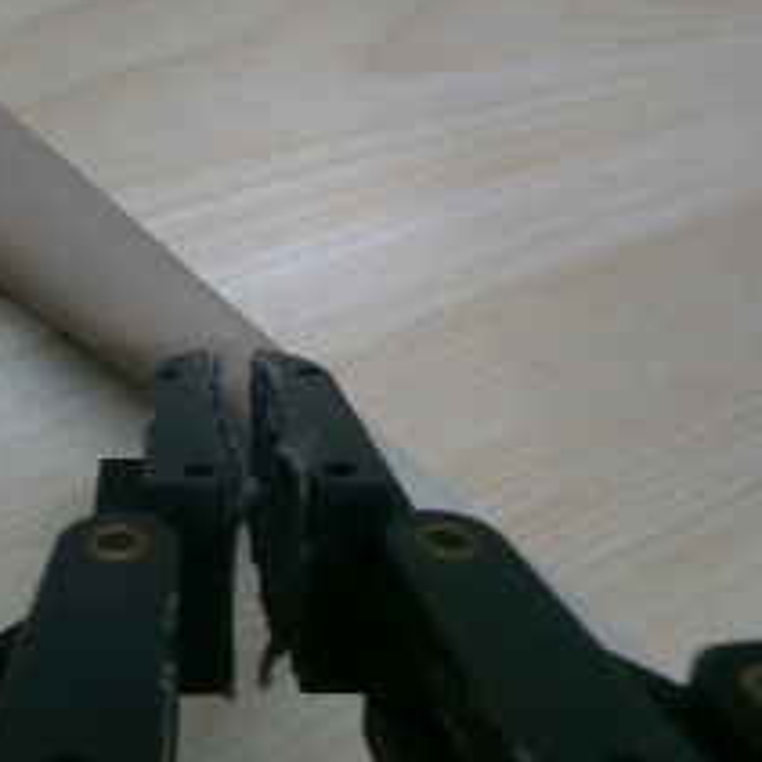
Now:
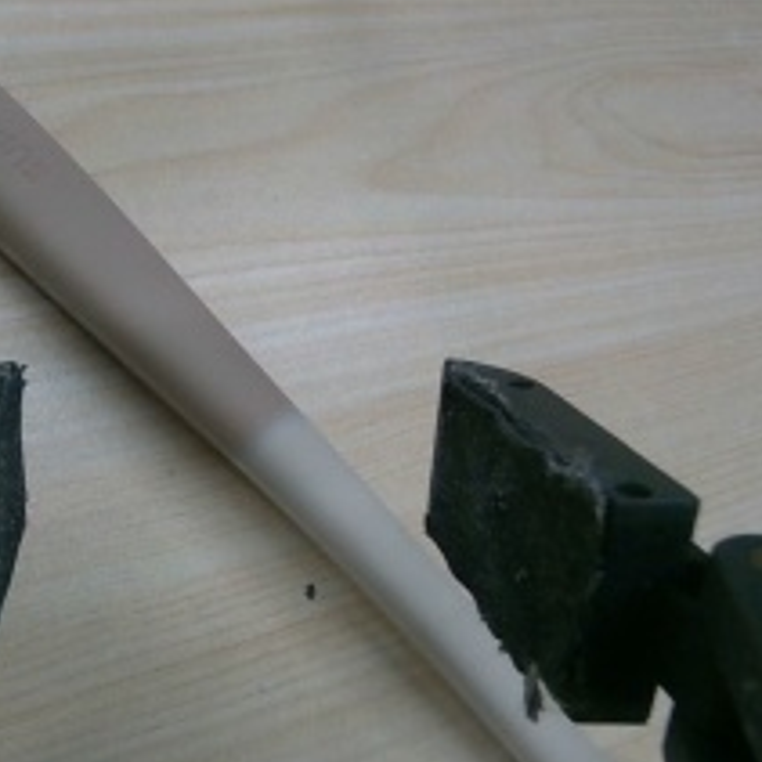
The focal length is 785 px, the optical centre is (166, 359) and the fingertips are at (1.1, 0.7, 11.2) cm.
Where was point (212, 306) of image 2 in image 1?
[192, 245]
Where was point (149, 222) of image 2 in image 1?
[107, 151]
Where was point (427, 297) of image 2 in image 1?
[454, 194]
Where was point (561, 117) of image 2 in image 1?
out of view
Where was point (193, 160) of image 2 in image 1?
[152, 71]
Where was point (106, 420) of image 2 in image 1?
[76, 402]
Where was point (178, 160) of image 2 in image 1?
[134, 73]
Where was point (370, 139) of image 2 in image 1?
[360, 15]
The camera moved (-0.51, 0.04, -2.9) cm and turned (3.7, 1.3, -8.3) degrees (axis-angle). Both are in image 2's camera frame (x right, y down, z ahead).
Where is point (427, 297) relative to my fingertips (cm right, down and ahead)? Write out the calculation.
Match in image 1: (454, 194)
Lens distortion: small
With the camera's turn undone = (454, 194) rotated by (-3.7, -1.3, 8.3) degrees = (448, 288)
Shift in x = 448 - 427 = 21 px
Pixels from centre = 448 - 166 = 282 px
Depth = (focal length * move right - pixels from centre * move ahead) / shift = (785 * (-0.51) - 282 * (-2.9)) / 21 = (-400.35 - (-817.8)) / 21 = 417.45 / 21 = 19.9 cm
Right of the camera = (x - centre x) * depth / focal length = (427 - 166) * 19.9 / 785 = 6.6 cm
Down from the camera = (y - centre y) * depth / focal length = (297 - 359) * 19.9 / 785 = -1.6 cm
From the fingertips = (right, down, depth) - fingertips = (6.6, -1.6, 19.9) - (1.1, 0.7, 11.2) = (5.5, -2.3, 8.7) cm
Would the fingertips close on that exact spot? no
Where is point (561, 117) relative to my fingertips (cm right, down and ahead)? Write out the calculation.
Match in image 1: out of view, so can't triangulate
Depth: about 23.3 cm
Right of the camera: about 11.9 cm
Down from the camera: about -7.3 cm
From the fingertips = (right, down, depth) - fingertips = (11.9, -7.3, 23.3) - (1.1, 0.7, 11.2) = (10.8, -8.0, 12.1) cm
Would the fingertips close on that exact spot? no
